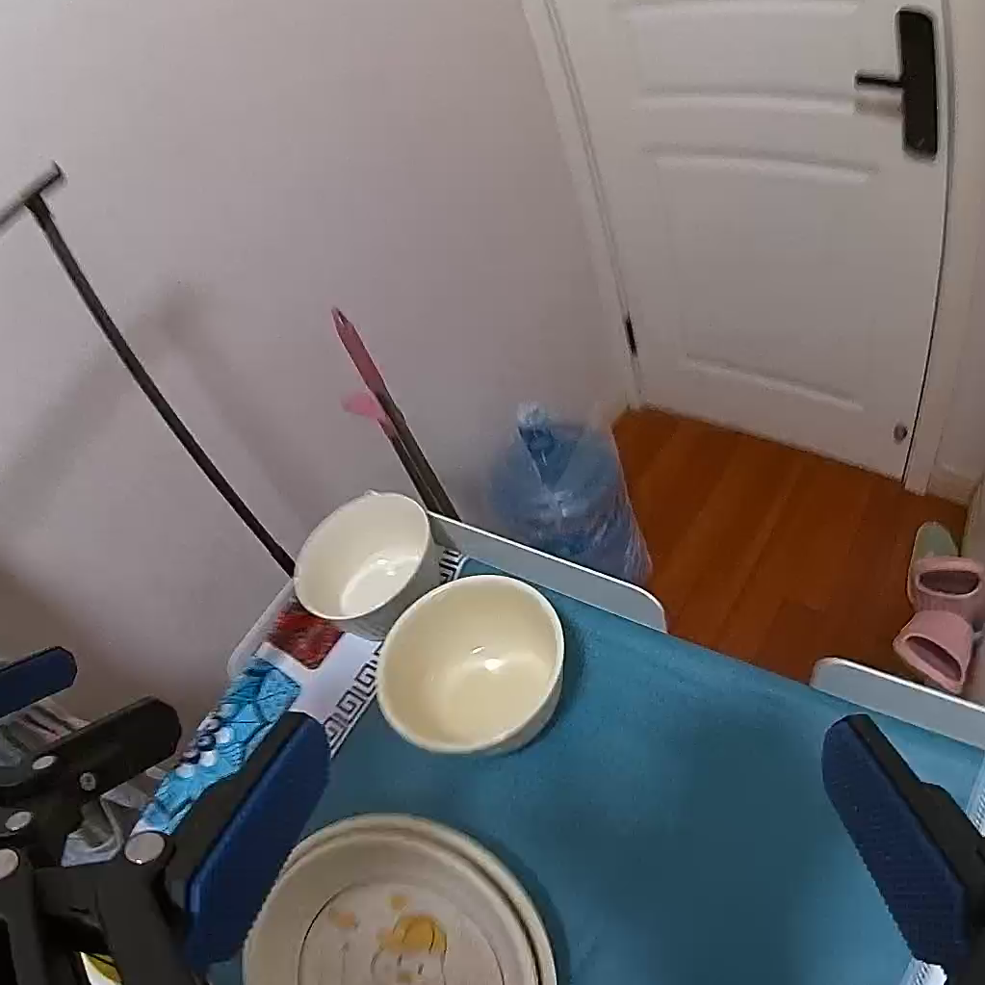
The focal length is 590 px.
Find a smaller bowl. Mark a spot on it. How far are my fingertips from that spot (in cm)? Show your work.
Where the fingertips would meet: at (577, 714), depth: about 12.9 cm
Smaller bowl: at (471, 666), depth: about 39.0 cm
Ahead = object depth - fingertip depth = 39.0 - 12.9 = 26.1 cm
Right of the fingertips: about -6.9 cm
Down from the fingertips: about 4.2 cm
Straight-line distance = sqrt(ahead^2 + right^2 + down^2) = sqrt(26.1^2 + (-6.9)^2 + 4.2^2) = 27.3 cm
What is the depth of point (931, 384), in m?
1.071
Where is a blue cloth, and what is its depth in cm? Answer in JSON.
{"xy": [722, 931], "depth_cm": 26.3}
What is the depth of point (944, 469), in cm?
120.9
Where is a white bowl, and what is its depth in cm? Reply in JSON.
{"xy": [369, 557], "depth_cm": 45.9}
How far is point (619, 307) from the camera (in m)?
1.429
